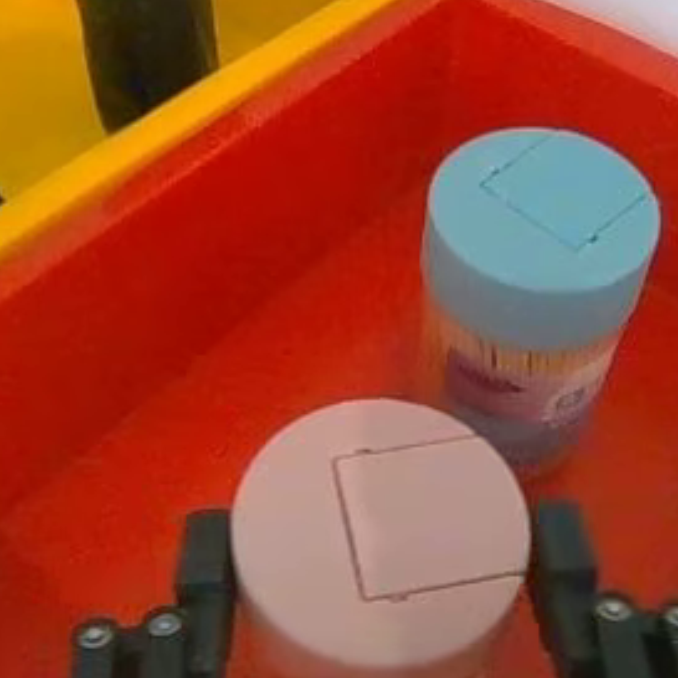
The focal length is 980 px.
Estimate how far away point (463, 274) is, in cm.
20.0
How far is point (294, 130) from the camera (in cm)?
25.6
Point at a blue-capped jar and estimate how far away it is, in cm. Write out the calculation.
Pixel: (542, 232)
Edges: (422, 251), (620, 332)
Apparent size = sqrt((620 - 422)^2 + (332 - 251)^2) = 214 px
Actual size ≈ 4.5 cm
Depth = focal length * actual size / apparent size = 980 * 4.5 / 214 = 20.6 cm
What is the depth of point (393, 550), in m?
0.148
